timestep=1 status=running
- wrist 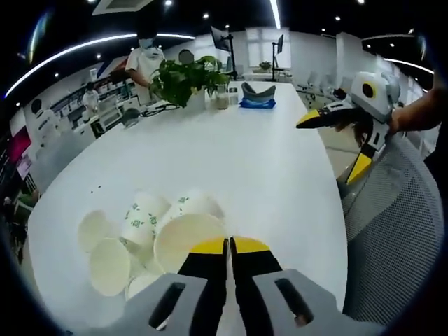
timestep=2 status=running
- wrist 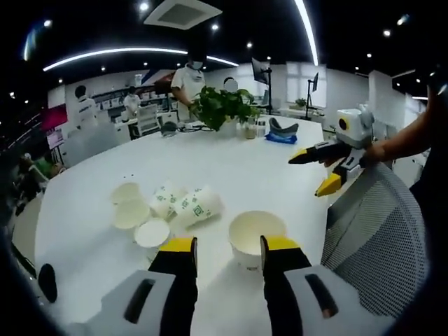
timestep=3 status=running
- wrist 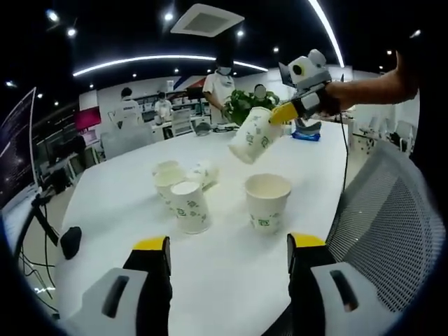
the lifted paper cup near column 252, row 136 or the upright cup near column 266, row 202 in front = the upright cup
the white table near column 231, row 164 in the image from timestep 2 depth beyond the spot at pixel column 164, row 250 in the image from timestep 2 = 17.6 inches
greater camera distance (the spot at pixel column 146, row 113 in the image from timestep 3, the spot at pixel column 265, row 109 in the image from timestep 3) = the spot at pixel column 146, row 113 in the image from timestep 3
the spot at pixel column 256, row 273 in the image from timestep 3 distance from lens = 6.6 inches
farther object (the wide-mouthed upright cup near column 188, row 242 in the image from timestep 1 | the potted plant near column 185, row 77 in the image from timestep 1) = the potted plant
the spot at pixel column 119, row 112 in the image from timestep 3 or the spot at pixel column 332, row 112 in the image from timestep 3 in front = the spot at pixel column 332, row 112 in the image from timestep 3
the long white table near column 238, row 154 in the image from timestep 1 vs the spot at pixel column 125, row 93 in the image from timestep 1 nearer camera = the long white table near column 238, row 154 in the image from timestep 1
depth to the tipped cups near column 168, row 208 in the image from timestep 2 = 10.6 inches
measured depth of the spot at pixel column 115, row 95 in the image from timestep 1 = 78.5 inches
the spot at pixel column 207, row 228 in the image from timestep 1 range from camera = 5.1 inches
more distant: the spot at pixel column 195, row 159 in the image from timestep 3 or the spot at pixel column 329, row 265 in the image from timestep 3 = the spot at pixel column 195, row 159 in the image from timestep 3
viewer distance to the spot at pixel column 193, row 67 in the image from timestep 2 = 55.5 inches
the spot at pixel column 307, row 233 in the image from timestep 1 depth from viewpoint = 7.6 inches
